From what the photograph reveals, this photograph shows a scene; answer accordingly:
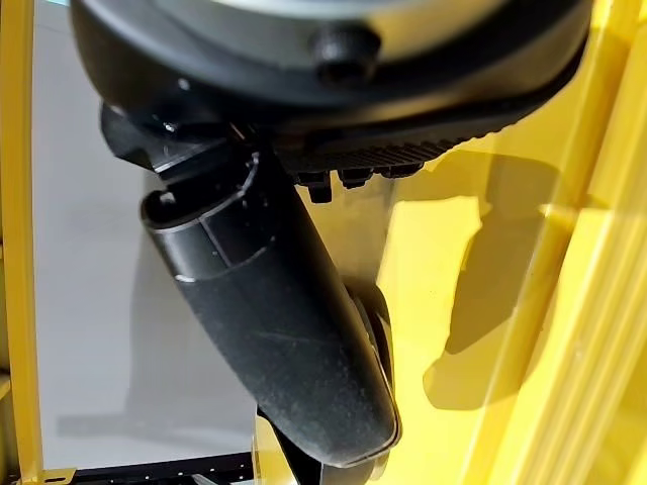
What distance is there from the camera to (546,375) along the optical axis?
0.10m

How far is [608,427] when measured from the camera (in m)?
0.11

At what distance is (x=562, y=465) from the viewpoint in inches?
4.26

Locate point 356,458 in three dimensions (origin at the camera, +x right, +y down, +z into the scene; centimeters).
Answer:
(0.9, 5.3, 7.8)

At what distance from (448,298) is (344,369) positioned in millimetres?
88

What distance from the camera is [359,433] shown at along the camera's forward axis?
74 millimetres

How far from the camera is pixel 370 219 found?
8.15 inches

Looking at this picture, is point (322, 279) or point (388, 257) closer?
point (322, 279)

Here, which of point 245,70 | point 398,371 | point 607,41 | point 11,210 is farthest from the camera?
point 11,210

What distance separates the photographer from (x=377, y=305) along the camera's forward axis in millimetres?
191

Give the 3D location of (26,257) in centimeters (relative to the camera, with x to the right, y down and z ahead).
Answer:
(-38.1, 0.6, 38.7)

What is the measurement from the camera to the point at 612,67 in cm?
8.8

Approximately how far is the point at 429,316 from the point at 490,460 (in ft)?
0.19

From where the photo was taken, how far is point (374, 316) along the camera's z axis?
194 millimetres

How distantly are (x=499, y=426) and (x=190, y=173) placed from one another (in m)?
0.13

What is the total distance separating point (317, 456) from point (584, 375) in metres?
0.09
